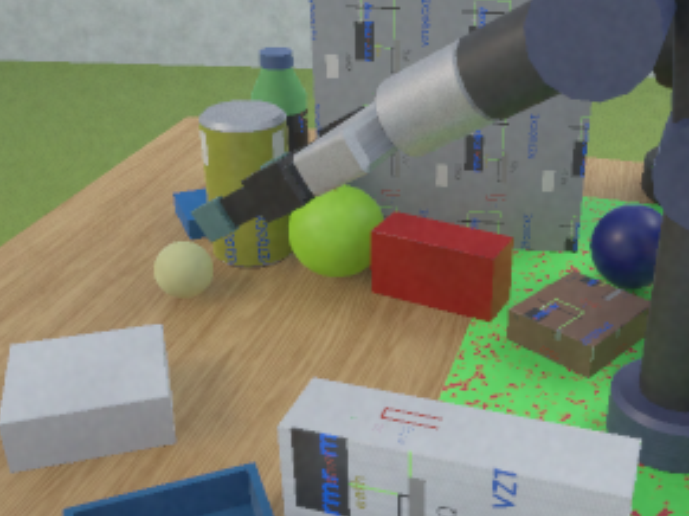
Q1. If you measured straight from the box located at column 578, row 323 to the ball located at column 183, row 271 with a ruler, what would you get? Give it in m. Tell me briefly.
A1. Just about 0.290 metres.

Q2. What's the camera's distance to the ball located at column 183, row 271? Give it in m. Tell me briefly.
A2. 0.699 metres or so.

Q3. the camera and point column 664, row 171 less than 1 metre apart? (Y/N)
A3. Y

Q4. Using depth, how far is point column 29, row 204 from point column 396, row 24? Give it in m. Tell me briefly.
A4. I get 1.870 metres.

